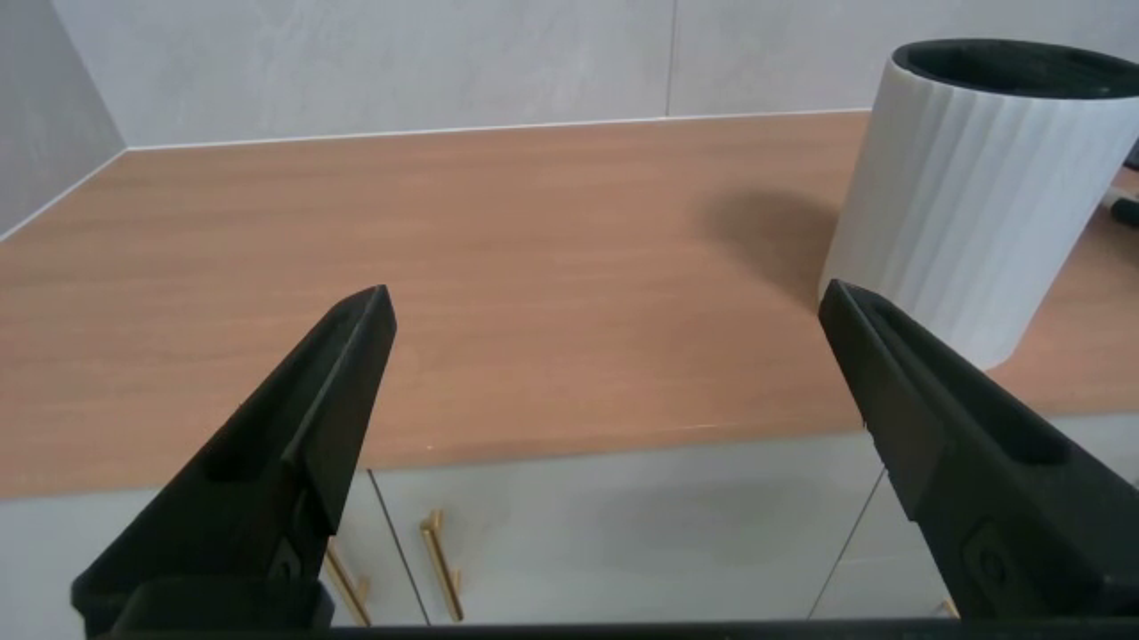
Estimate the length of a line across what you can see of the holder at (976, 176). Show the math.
Actual size ≈ 14.8 cm
Opposite edges: (868, 124), (1083, 227)
Size in the image = √((1083 − 868)² + (227 − 124)²) = 238 px
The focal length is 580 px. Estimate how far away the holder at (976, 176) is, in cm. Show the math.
Distance = focal length × actual size ÷ size in the image = 580 × 14.8 ÷ 238 = 36.1 cm
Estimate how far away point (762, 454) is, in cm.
41.9
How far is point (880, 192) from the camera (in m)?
0.402
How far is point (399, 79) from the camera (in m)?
0.783
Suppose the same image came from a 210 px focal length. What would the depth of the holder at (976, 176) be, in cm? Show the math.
Distance = focal length × actual size ÷ size in the image = 210 × 14.8 ÷ 238 = 13.1 cm
